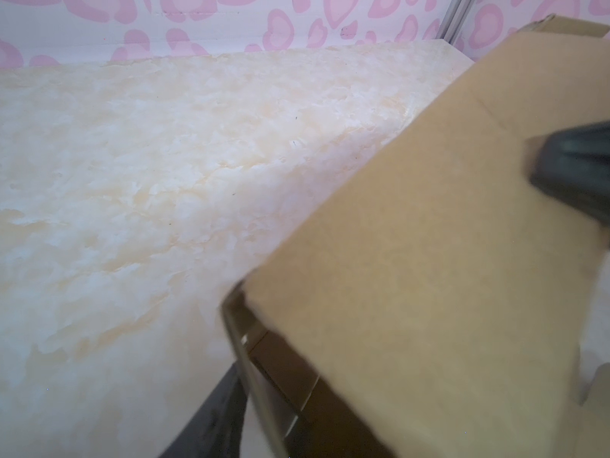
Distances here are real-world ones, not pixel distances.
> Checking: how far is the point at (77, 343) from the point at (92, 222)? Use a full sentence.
The straight-line distance between the point at (77, 343) and the point at (92, 222) is 0.094 m.
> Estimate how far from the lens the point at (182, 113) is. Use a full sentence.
The camera is separated from the point at (182, 113) by 0.311 m.
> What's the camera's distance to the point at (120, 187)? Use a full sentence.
The camera sees the point at (120, 187) at a depth of 0.243 m.
